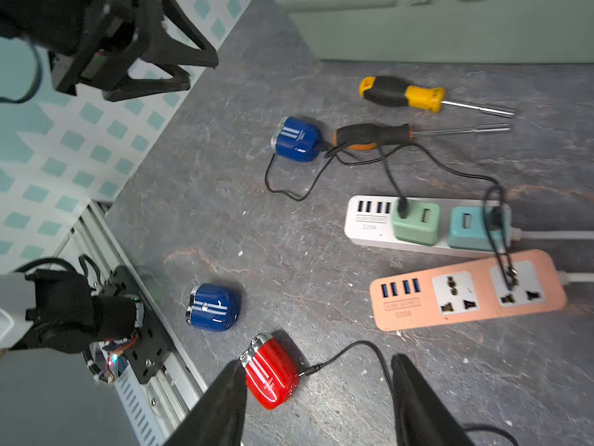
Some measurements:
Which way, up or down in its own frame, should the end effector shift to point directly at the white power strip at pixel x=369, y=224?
Move the gripper down.
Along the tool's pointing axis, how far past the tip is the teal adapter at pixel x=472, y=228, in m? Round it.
0.13 meters forward.
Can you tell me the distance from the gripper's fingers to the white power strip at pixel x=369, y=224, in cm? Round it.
Distance is 22 centimeters.
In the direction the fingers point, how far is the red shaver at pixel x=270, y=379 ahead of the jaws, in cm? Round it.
About 13 centimeters along the axis.
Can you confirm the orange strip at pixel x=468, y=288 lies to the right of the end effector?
yes
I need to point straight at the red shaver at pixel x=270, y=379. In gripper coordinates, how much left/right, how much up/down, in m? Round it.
The alignment correction needed for the red shaver at pixel x=270, y=379 in the end effector's frame is 0.05 meters to the left and 0.18 meters down.
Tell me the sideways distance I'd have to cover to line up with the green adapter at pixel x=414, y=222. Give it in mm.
That's 86 millimeters to the right.
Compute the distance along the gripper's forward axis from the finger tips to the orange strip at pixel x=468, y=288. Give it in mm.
138 millimeters along the approach axis.
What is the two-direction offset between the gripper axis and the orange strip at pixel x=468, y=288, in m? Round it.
Shift 0.14 meters to the right and 0.07 meters down.
